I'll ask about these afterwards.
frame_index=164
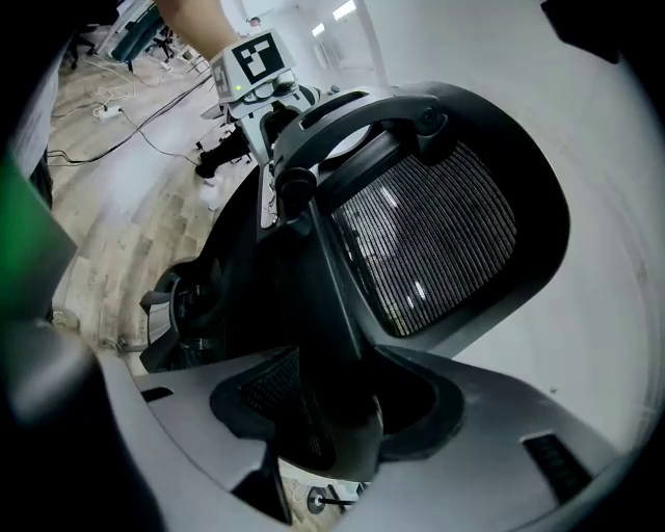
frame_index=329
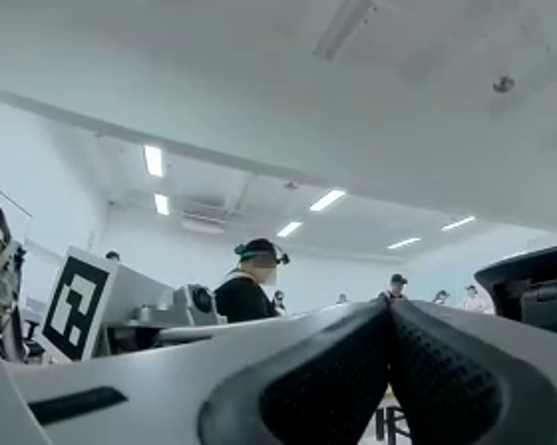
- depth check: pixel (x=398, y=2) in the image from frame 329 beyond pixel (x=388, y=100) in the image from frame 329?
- nope
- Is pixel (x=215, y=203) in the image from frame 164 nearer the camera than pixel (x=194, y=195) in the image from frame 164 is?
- nope
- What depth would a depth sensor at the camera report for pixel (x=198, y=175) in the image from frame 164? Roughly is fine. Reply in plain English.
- Measured from the camera, pixel (x=198, y=175) in the image from frame 164 is 143 cm away.
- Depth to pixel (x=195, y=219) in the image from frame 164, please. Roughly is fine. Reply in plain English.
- Seen from the camera, pixel (x=195, y=219) in the image from frame 164 lies at a depth of 127 cm.
